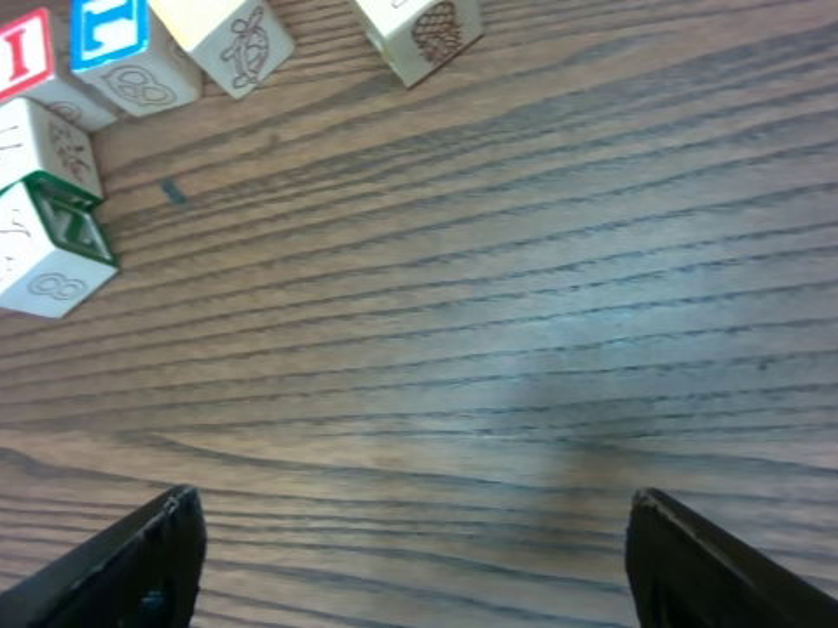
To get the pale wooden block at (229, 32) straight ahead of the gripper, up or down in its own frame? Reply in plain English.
In the gripper's frame, pointing straight at the pale wooden block at (229, 32) requires the gripper to move up.

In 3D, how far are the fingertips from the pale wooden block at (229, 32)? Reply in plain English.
The distance from the fingertips to the pale wooden block at (229, 32) is 0.161 m.

